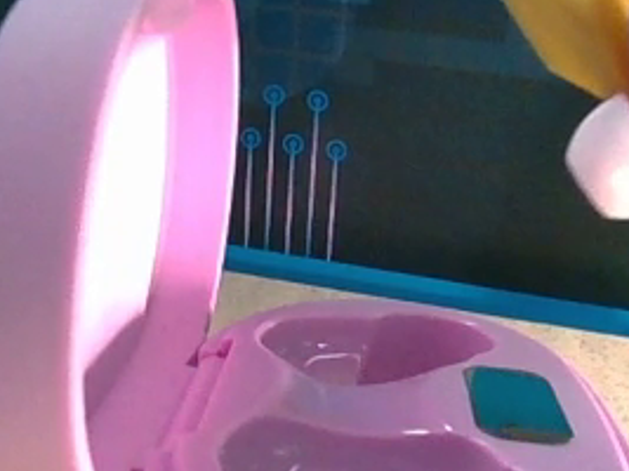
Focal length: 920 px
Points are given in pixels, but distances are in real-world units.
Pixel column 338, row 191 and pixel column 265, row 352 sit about 66.7 cm from each other.
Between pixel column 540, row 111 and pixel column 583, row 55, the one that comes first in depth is pixel column 583, row 55.
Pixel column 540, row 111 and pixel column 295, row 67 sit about 19.6 cm from each other.
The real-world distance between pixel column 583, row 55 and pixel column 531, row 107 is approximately 61.3 cm.
